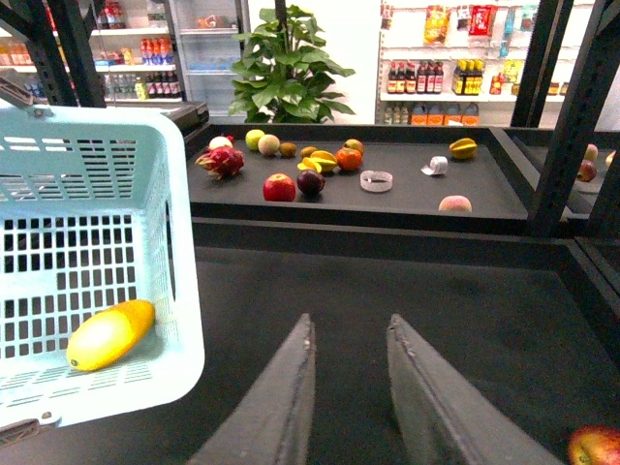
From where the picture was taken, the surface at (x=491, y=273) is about 805 mm away.
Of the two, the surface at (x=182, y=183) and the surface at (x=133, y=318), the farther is the surface at (x=133, y=318).
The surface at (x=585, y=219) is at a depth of 849 mm.
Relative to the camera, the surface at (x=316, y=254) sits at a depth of 888 mm.
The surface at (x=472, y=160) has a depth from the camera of 1326 mm.
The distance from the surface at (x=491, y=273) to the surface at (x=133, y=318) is 686 mm.
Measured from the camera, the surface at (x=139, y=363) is 435 mm away.
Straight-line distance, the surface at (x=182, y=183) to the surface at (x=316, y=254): 528 mm.
